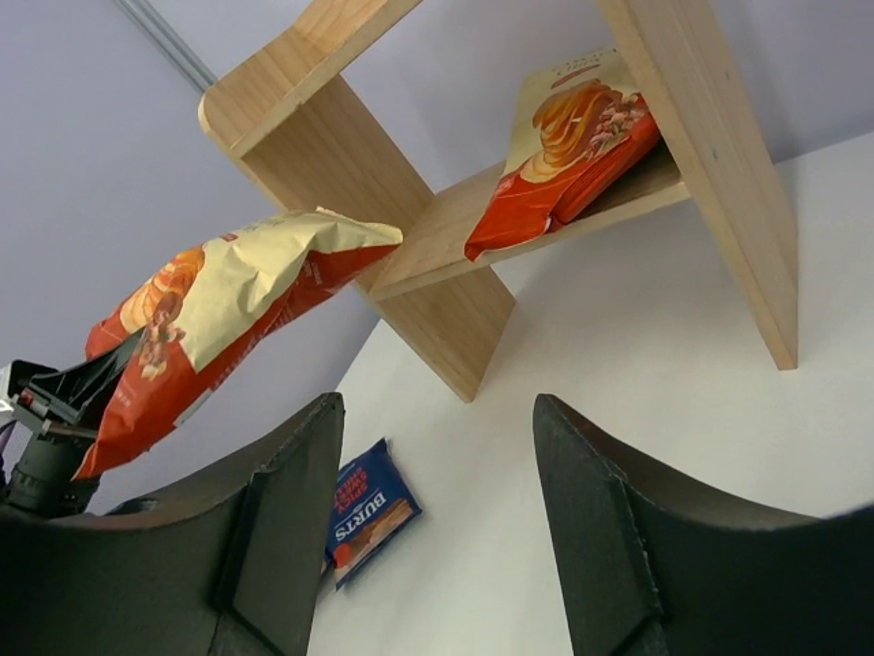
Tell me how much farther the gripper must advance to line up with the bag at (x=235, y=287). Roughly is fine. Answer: 18 centimeters.
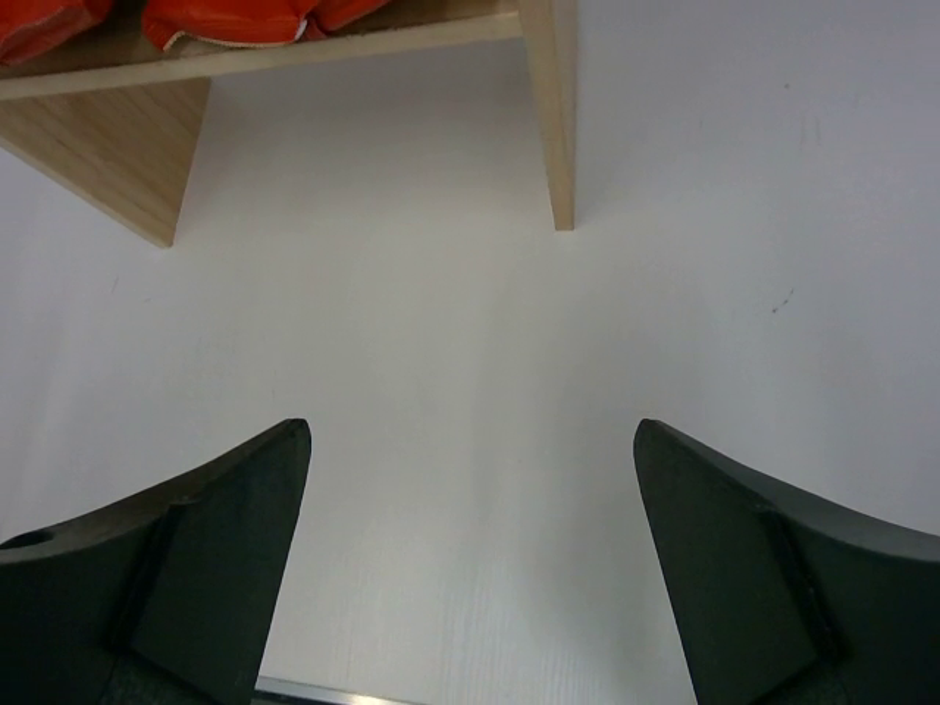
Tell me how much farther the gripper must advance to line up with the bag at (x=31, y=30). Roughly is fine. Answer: 21 centimeters.
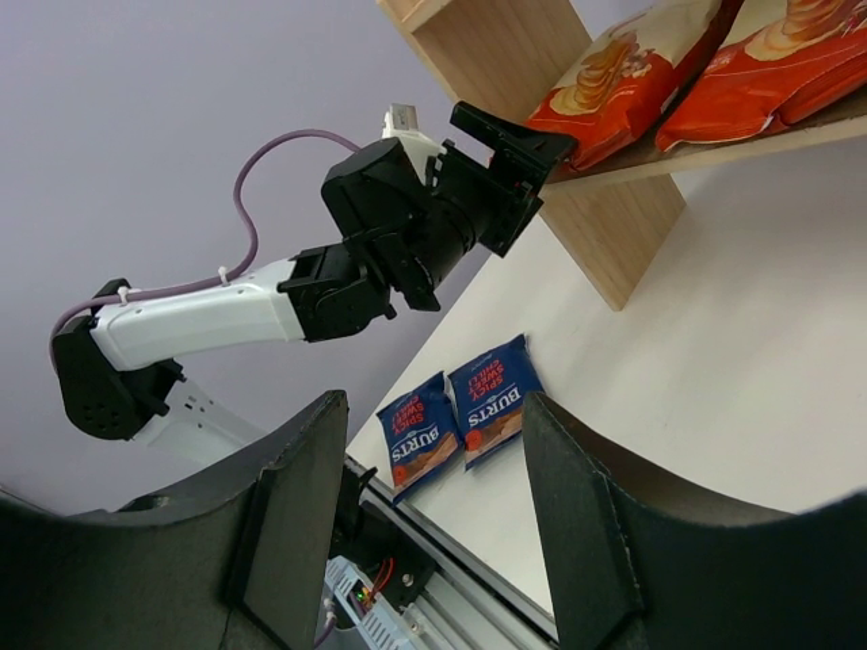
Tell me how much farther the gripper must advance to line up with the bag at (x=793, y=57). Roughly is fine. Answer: 30 centimeters.
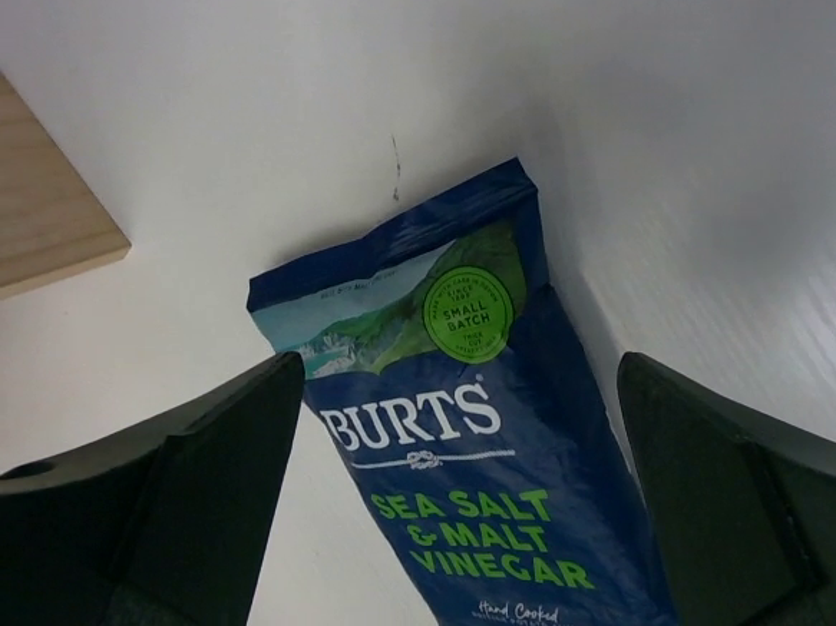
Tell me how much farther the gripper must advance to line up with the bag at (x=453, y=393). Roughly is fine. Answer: 1 centimeter.
